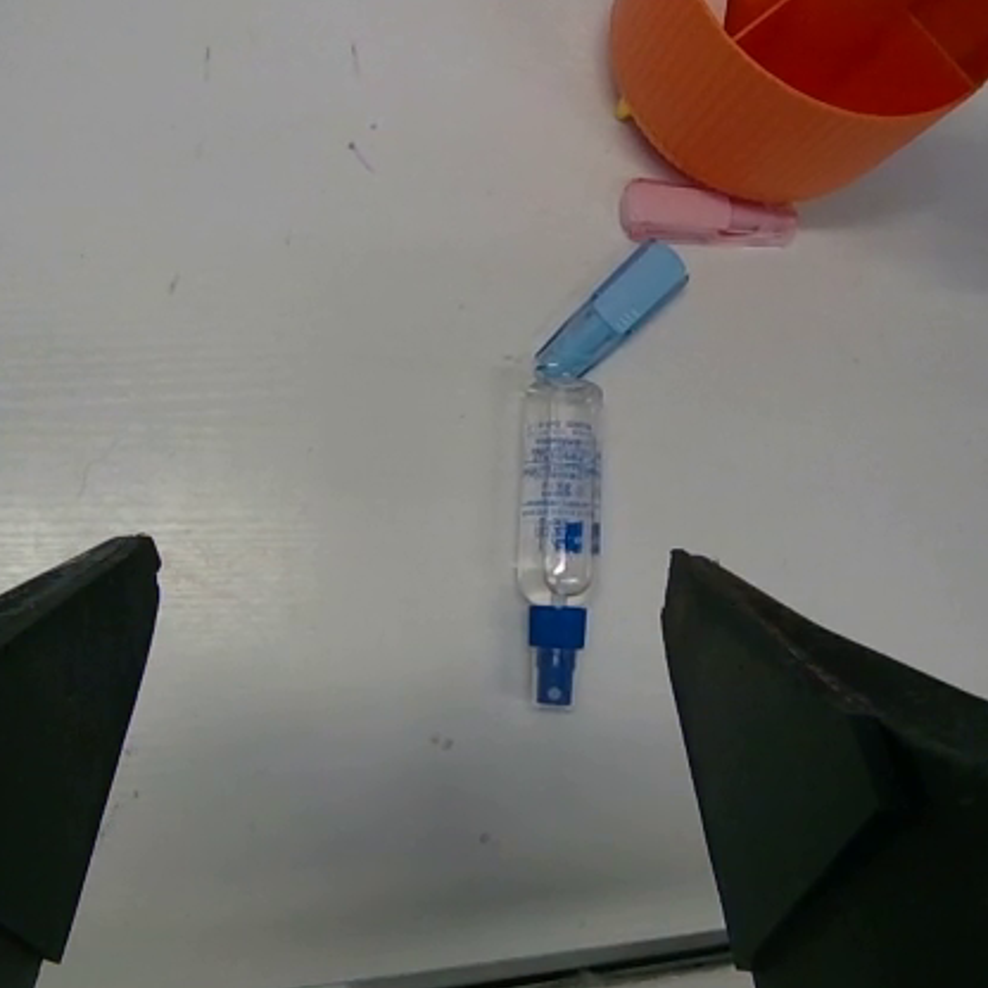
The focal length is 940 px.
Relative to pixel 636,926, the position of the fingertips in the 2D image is higher.
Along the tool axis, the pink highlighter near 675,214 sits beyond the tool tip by 27 centimetres.
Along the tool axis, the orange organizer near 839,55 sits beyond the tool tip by 29 centimetres.
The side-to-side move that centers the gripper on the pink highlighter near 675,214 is 11 centimetres to the right.
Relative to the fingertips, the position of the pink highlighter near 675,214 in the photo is higher.
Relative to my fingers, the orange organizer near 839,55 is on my right.
